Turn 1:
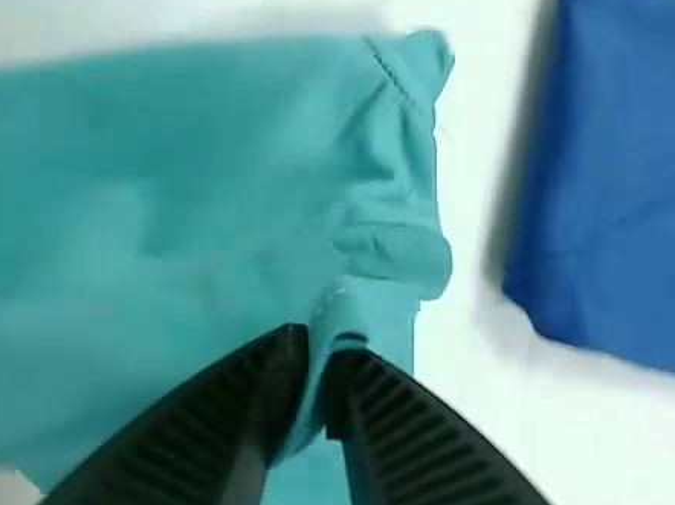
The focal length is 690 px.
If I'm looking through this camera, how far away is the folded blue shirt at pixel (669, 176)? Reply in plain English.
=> Around 0.245m.
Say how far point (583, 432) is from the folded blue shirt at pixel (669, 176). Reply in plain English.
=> They're about 0.104m apart.
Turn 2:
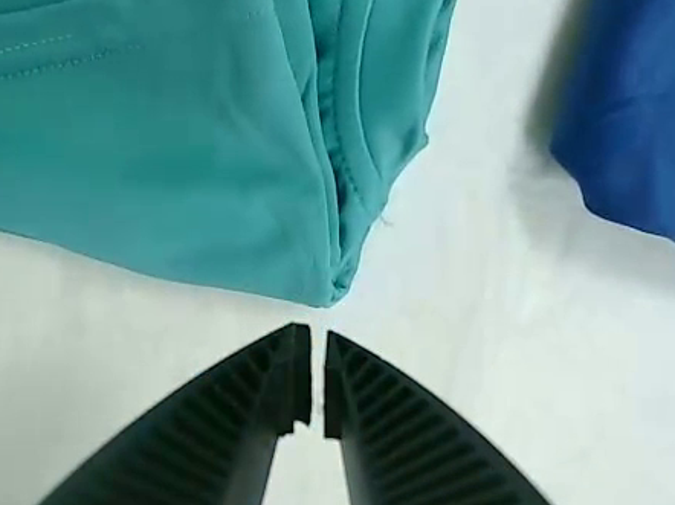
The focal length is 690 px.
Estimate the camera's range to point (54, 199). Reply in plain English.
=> The camera is 0.195m from point (54, 199).
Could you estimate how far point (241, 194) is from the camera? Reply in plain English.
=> That's 0.192m.
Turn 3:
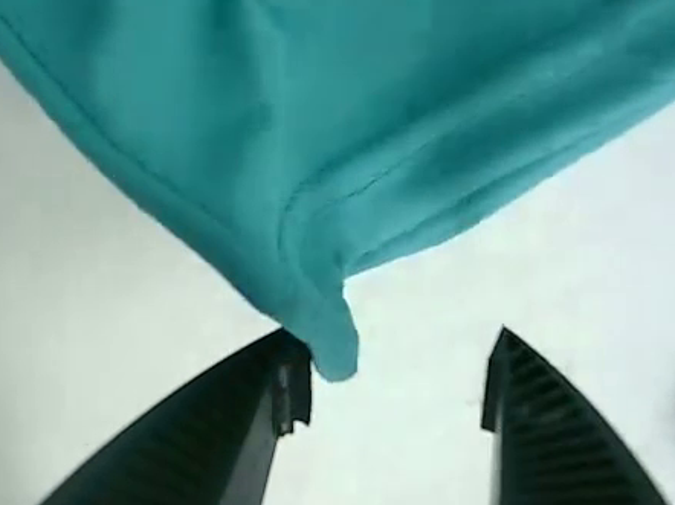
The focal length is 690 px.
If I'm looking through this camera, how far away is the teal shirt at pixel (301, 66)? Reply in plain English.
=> About 0.151m.
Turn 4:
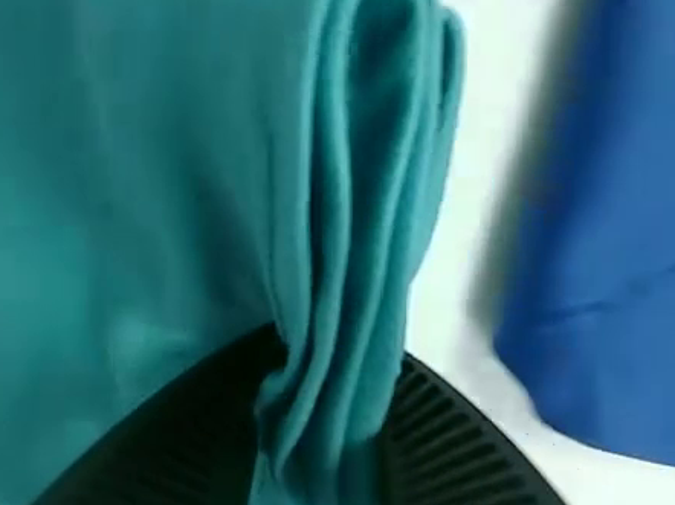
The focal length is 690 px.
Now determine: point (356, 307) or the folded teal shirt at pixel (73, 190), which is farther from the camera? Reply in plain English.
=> Probably the folded teal shirt at pixel (73, 190).
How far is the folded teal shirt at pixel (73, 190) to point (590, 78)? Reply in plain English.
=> Roughly 0.122m in a straight line.
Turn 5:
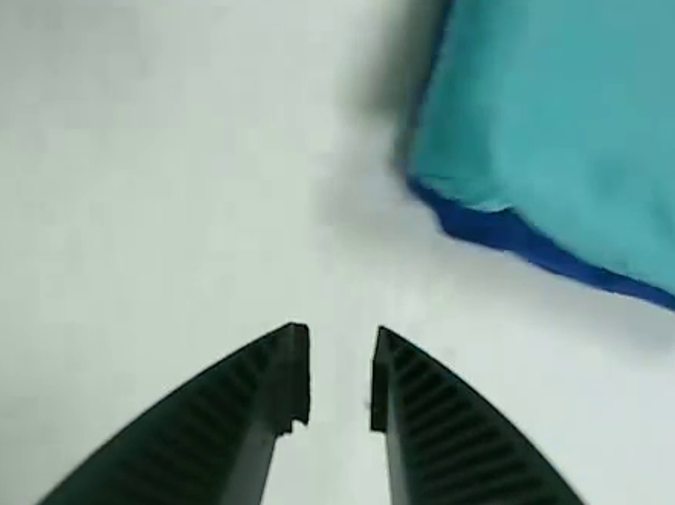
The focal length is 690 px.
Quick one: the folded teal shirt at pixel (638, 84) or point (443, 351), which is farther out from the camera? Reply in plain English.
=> Point (443, 351) lies farther out.
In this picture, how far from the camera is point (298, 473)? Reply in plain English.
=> Approximately 0.271m.
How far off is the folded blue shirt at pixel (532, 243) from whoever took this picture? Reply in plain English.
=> 0.228m, roughly.
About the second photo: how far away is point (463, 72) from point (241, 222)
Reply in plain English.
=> That's roughly 0.081m.
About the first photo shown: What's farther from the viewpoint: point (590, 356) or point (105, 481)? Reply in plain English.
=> It's point (590, 356).
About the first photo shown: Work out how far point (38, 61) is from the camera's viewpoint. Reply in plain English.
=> That's 0.256m.
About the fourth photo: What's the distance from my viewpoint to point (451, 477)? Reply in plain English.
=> 0.093m from the camera.
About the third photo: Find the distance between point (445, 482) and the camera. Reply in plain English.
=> 0.204m or so.
